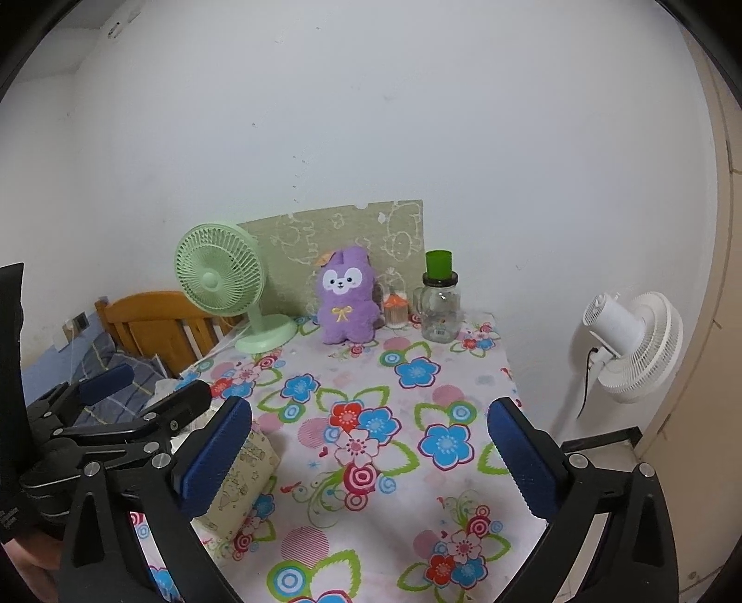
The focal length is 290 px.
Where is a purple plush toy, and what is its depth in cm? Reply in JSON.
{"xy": [348, 312], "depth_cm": 61.6}
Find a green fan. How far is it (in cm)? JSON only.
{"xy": [220, 271], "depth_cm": 51.0}
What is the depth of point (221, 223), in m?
0.484
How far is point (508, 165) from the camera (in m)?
0.522
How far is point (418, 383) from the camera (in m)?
0.494
